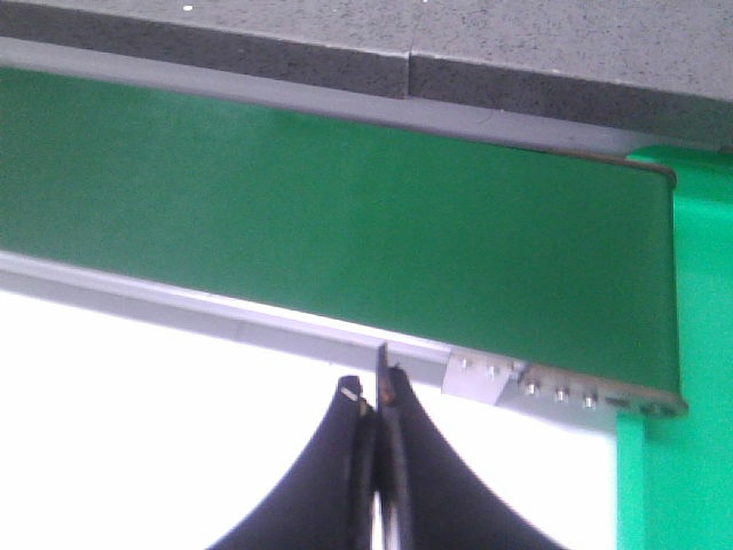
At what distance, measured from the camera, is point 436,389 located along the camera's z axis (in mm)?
355

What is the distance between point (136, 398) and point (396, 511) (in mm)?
323

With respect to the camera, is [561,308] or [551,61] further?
[551,61]

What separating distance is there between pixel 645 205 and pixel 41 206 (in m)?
0.367

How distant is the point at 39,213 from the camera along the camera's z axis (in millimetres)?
348

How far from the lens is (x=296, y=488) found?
0.074 m

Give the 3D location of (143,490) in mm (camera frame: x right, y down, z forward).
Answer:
(-126, 132, 327)

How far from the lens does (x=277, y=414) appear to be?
0.350m

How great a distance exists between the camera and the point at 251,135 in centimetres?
37.6

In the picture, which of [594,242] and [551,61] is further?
[551,61]

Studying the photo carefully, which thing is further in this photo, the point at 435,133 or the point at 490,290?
the point at 435,133

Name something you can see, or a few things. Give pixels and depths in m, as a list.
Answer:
- white table (139, 425): 0.347 m
- green bin (687, 345): 0.366 m

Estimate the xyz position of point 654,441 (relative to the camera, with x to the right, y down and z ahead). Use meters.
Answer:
(0.171, 0.106, 0.334)

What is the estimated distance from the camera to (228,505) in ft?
1.060

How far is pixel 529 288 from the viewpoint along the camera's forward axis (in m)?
0.313

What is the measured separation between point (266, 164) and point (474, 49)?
6.30 inches

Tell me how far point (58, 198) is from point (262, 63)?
0.554 ft

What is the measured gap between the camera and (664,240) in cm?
32.8
